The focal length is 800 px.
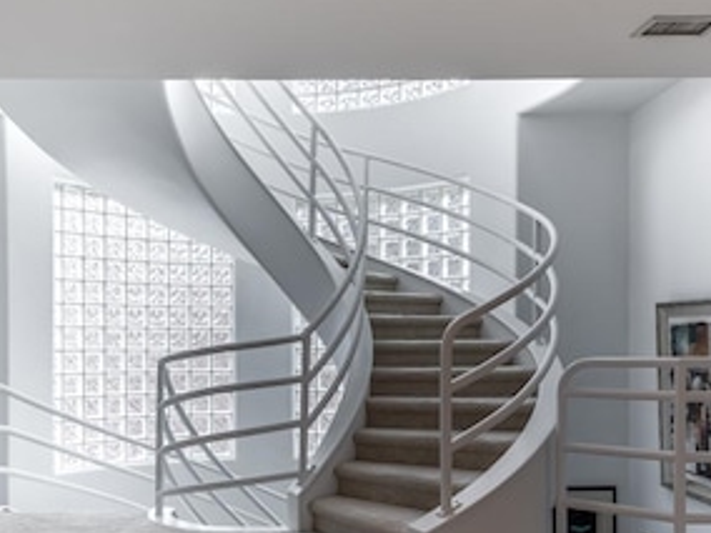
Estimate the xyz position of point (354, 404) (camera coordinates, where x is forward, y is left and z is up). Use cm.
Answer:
(471, 2, -83)

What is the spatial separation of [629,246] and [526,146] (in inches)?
43.6

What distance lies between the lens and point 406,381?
4.95 m

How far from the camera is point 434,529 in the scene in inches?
132

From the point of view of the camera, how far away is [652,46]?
11.7 ft

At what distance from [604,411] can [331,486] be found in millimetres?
2741

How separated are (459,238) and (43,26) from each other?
4.54 metres

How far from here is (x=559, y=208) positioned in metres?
6.41

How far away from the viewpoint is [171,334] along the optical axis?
24.9ft

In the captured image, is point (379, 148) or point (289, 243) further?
point (379, 148)

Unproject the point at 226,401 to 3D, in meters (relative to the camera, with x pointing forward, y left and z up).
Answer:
(7.74, 1.29, -1.35)

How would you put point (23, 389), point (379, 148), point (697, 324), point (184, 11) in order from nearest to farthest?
point (184, 11), point (697, 324), point (23, 389), point (379, 148)

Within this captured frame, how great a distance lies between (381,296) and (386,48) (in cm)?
258

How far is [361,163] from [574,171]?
1.90 metres

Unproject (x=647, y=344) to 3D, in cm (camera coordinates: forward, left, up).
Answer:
(603, -212, -59)

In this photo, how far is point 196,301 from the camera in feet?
25.5

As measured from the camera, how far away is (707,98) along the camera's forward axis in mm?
5403

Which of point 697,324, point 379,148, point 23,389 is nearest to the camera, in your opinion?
point 697,324

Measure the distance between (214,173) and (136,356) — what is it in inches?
102

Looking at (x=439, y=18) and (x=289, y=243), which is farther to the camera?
(x=289, y=243)

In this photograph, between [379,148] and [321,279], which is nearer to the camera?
[321,279]

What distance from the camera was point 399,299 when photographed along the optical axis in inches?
231

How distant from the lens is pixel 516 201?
6241 millimetres
